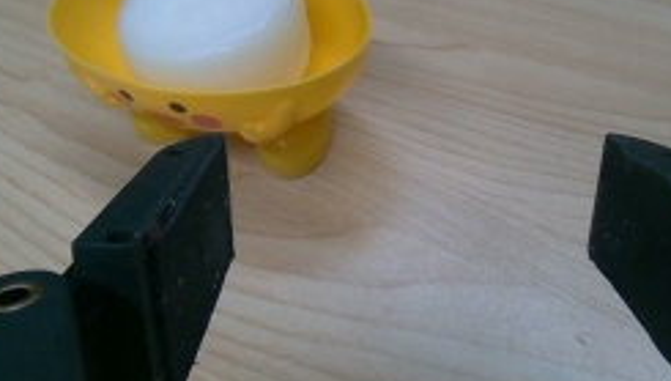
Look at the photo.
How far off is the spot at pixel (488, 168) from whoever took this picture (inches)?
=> Approximately 8.7 in.
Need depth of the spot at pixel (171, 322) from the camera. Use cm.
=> Approximately 7.6 cm.
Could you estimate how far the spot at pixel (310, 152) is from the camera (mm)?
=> Approximately 225 mm.
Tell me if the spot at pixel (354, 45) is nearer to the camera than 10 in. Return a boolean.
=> True
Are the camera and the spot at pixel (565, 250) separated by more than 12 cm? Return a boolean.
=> True
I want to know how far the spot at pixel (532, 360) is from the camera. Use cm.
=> Approximately 18.2 cm.
